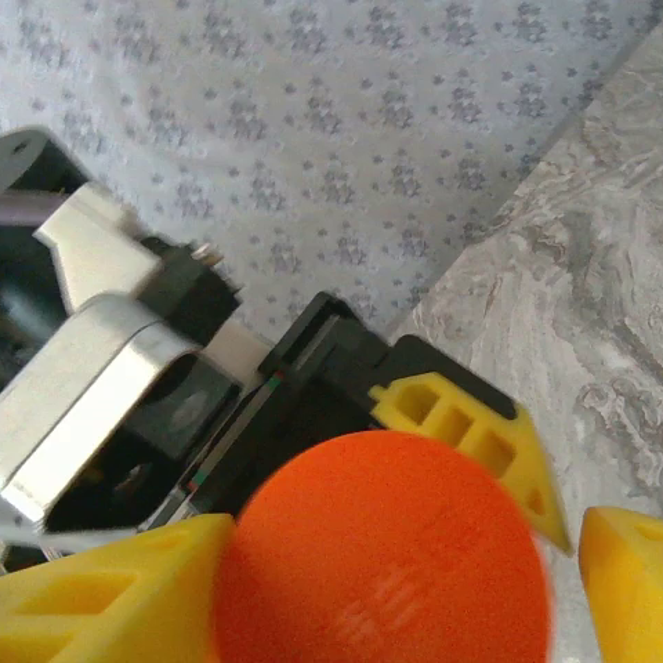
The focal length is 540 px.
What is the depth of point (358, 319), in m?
0.173
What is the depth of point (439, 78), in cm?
63.8
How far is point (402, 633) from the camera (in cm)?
7.4
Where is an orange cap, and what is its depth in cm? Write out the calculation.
Location: (381, 549)
Edges: (227, 546), (535, 546)
Apparent span = 535 − 227 = 308 px
True span ≈ 4.6 cm
Depth = focal length × true span ÷ apparent span = 540 × 4.6 ÷ 308 = 8.1 cm
